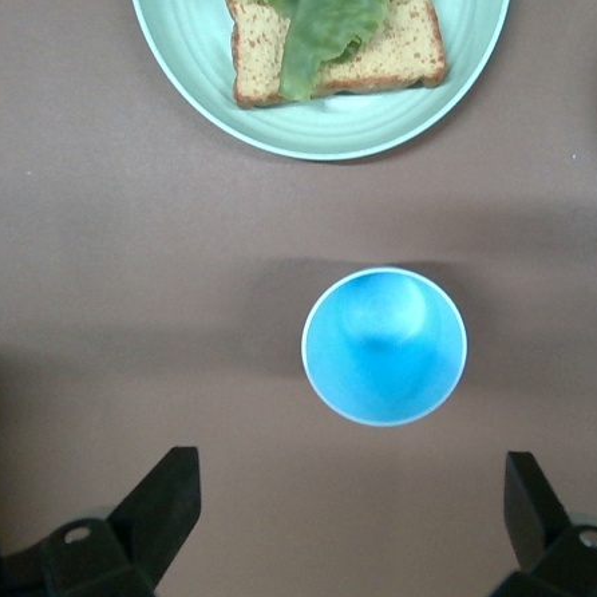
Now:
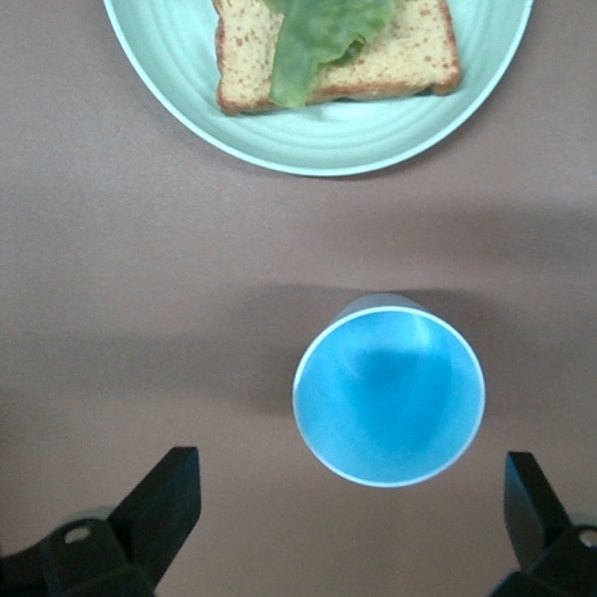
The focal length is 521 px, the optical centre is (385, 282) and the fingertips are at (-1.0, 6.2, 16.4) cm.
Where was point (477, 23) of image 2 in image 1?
[461, 22]
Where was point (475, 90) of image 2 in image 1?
[460, 81]
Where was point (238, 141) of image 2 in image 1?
[252, 130]
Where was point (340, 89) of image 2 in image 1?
[341, 83]
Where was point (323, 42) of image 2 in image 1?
[325, 42]
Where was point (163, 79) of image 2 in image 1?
[186, 77]
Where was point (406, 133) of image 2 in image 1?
[400, 121]
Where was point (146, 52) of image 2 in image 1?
[171, 54]
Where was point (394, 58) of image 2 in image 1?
[387, 55]
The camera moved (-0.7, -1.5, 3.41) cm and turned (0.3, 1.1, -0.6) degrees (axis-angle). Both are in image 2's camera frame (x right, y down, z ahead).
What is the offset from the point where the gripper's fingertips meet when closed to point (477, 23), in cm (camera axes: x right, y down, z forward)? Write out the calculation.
In image 1: (461, 22)
Lens distortion: small
With the camera's turn undone = (461, 22) rotated by (-0.3, -1.1, 0.6) degrees = (453, 27)
Disparity in x = 453 − 477 = -24 px
Pixels from centre = 453 − 385 = 68 px
Depth = (focal length × move right − pixels from centre × move ahead) ÷ disparity = (521 × (-0.7) − 68 × 3.41) ÷ (-24) = (-364.7 − 231.88) ÷ (-24) = -596.58 ÷ (-24) = 24.9 cm
Right of the camera = (x − centre x) × depth ÷ focal length = (477 − 385) × 24.9 ÷ 521 = 4.4 cm
Down from the camera = (y − centre y) × depth ÷ focal length = (23 − 282) × 24.9 ÷ 521 = -12.4 cm
From the fingertips = (right, down, depth) − fingertips = (4.4, -12.4, 24.9) − (-1.0, 6.2, 16.4) = (5.4, -18.6, 8.5) cm
Between the fingers? no
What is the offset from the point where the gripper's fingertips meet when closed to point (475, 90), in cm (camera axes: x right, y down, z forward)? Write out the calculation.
In image 1: (460, 81)
Lens distortion: small
With the camera's turn undone = (460, 81) rotated by (-0.3, -1.1, 0.6) degrees = (452, 85)
Disparity in x = 452 − 475 = -23 px
Pixels from centre = 452 − 385 = 67 px
Depth = (focal length × move right − pixels from centre × move ahead) ÷ disparity = (521 × (-0.7) − 67 × 3.41) ÷ (-23) = (-364.7 − 228.47) ÷ (-23) = -593.17 ÷ (-23) = 25.8 cm
Right of the camera = (x − centre x) × depth ÷ focal length = (475 − 385) × 25.8 ÷ 521 = 4.5 cm
Down from the camera = (y − centre y) × depth ÷ focal length = (90 − 282) × 25.8 ÷ 521 = -9.5 cm
From the fingertips = (right, down, depth) − fingertips = (4.5, -9.5, 25.8) − (-1.0, 6.2, 16.4) = (5.5, -15.7, 9.4) cm
Between the fingers? no
